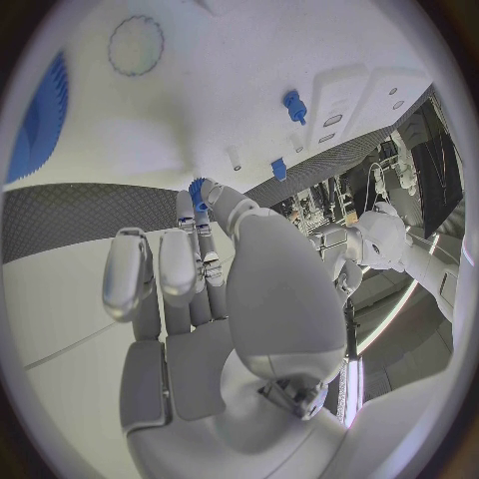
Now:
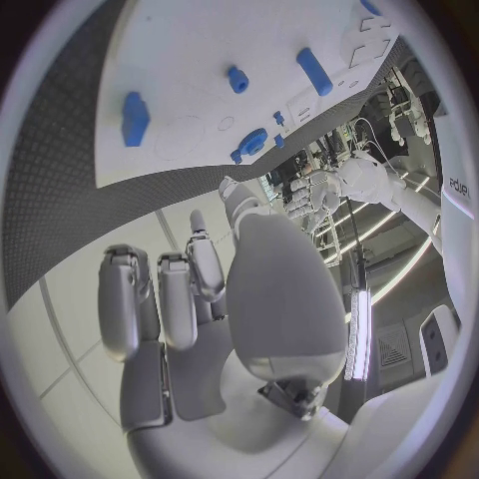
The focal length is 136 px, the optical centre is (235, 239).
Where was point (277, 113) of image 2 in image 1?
[295, 92]
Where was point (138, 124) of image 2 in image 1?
moved
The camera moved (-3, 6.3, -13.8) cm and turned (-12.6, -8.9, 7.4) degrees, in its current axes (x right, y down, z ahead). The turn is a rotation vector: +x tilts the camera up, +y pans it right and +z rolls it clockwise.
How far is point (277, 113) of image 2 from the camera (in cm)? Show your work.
In image 1: (295, 92)
Lens distortion: too large to triangulate
Depth ≈ 18.0 cm
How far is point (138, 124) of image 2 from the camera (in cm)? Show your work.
In image 1: it moved, so can't triangulate
Depth ≈ 5.8 cm
